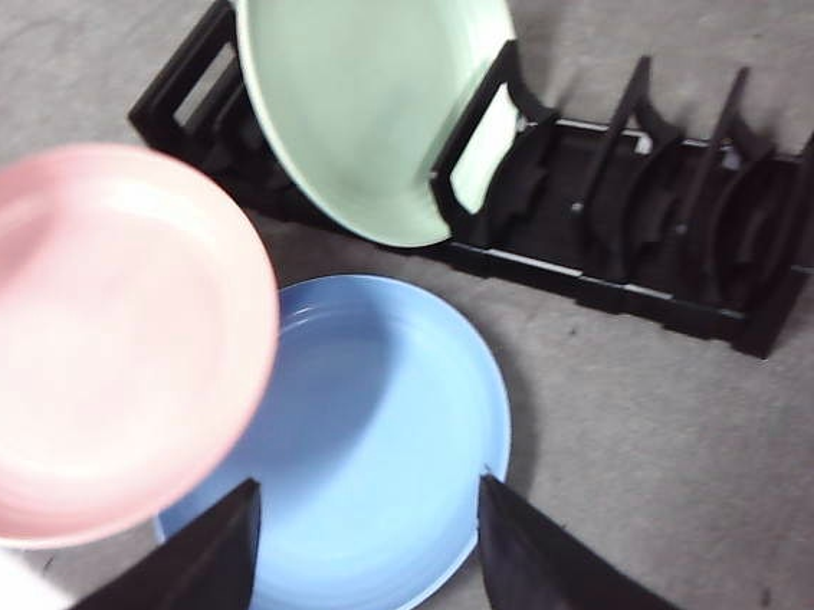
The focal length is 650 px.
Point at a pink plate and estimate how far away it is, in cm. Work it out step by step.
Location: (81, 337)
Edge pixels: (86, 144), (86, 541)
Span in pixels = 541 − 144 = 397 px
Actual span ≈ 19.2 cm
Depth = focal length × actual span / span in pixels = 650 × 19.2 / 397 = 31.4 cm
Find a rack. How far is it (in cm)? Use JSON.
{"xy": [642, 245], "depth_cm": 35.5}
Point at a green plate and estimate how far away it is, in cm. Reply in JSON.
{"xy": [363, 110], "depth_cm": 36.7}
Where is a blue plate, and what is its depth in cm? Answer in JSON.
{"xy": [368, 445], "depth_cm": 35.6}
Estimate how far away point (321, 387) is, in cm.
38.1
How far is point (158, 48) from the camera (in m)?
0.598
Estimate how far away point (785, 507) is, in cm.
29.4
